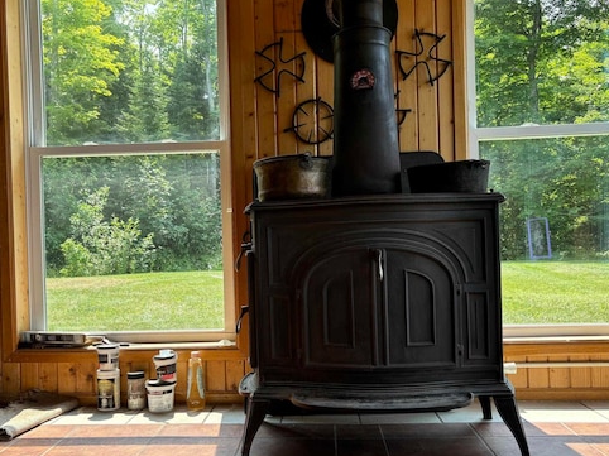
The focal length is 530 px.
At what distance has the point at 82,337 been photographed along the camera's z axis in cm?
254

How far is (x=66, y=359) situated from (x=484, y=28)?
260 cm

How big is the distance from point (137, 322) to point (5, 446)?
0.83 m

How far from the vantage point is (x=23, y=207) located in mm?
2607

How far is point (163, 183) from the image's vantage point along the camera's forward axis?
2677 millimetres

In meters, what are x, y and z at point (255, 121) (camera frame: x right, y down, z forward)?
(-0.23, -0.50, 2.53)

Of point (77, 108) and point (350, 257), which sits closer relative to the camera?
point (350, 257)

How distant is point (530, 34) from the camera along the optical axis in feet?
8.82

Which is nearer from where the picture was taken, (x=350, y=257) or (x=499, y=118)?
(x=350, y=257)

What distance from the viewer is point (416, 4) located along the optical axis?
101 inches

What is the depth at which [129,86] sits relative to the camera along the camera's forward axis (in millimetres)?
2691

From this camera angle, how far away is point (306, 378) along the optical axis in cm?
188

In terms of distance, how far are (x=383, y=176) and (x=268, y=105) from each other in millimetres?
812

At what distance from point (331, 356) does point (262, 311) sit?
294mm

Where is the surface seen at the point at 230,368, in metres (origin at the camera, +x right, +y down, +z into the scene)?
(-0.35, 0.67, 2.51)

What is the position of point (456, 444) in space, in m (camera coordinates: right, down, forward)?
(0.57, 0.81, 2.00)

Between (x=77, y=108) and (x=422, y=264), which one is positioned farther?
(x=77, y=108)

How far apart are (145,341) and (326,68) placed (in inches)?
63.0

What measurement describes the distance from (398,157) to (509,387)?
0.91 metres

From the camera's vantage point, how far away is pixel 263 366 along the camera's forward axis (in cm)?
190

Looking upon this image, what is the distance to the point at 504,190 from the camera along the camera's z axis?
8.76 feet
